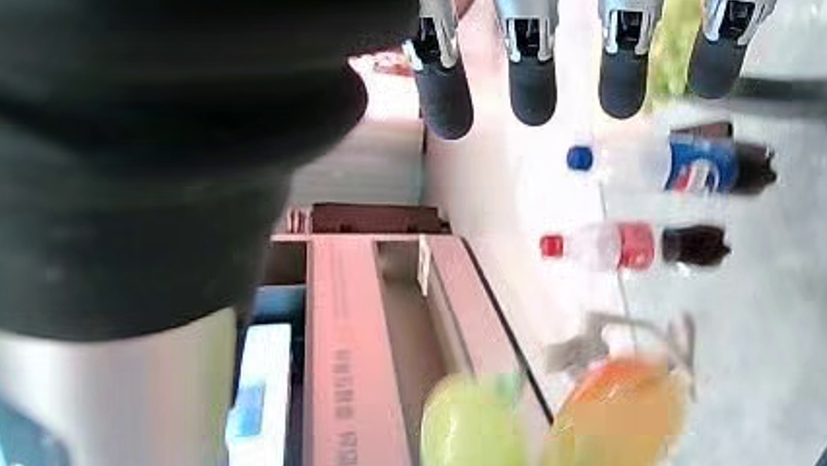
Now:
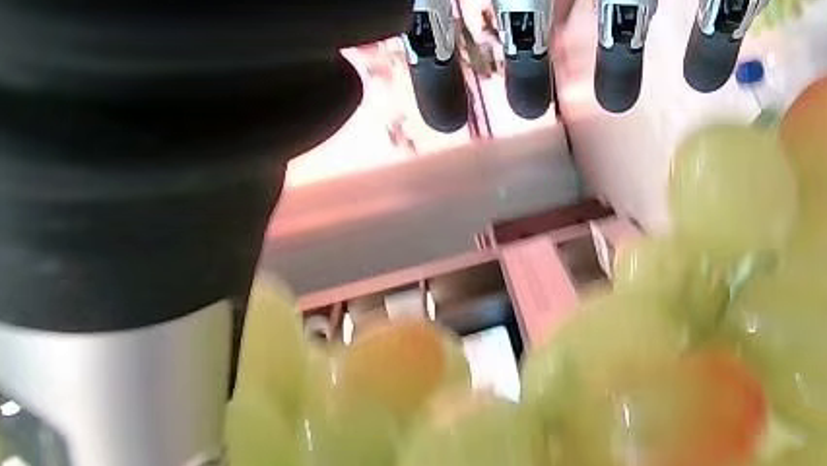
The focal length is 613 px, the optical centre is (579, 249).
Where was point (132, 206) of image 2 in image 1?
on the gripper
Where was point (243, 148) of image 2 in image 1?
on the gripper
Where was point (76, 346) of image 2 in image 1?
on the gripper
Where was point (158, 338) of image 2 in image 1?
on the gripper
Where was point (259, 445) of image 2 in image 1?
out of view
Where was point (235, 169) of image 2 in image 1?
on the gripper
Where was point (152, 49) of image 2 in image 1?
on the gripper
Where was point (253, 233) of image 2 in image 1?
on the gripper
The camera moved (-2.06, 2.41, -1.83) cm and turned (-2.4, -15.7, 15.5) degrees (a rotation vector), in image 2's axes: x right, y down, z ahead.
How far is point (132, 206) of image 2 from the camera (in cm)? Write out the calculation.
Same point in image 1: it moves with the camera, so can't triangulate
Estimated depth ~ 5.1 cm
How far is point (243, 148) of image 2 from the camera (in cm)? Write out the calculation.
Same point in image 1: it moves with the camera, so can't triangulate
Estimated depth ~ 5.5 cm
